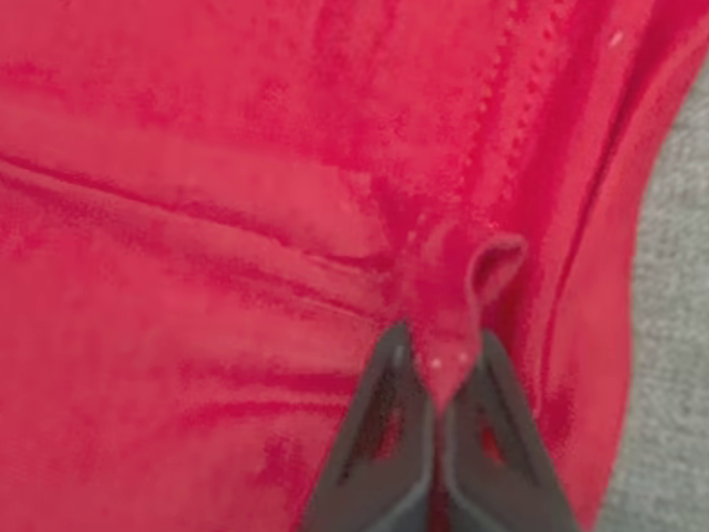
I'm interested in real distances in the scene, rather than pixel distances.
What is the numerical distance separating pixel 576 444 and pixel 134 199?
0.061 metres

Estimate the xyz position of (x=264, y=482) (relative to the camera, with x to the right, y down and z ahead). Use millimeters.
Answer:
(-10, 25, 102)

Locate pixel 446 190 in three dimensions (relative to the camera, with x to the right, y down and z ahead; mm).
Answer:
(11, -9, 103)

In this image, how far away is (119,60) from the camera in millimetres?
118

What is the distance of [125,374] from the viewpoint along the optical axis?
10.8 cm

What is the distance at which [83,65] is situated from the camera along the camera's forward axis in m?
0.119

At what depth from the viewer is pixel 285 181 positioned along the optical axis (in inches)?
4.23

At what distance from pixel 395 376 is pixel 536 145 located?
3.2 centimetres

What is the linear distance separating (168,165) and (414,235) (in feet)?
0.107

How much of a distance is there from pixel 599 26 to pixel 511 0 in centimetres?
1.1

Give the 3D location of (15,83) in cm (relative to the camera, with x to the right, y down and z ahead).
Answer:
(-4.5, -2.4, 12.0)

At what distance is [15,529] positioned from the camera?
0.352 feet

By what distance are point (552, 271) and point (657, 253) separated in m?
0.012

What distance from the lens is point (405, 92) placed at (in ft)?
0.354

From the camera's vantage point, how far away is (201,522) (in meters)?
0.103

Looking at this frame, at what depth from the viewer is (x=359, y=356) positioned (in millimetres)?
102

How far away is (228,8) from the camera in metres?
0.116

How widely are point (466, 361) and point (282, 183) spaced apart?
3.2cm
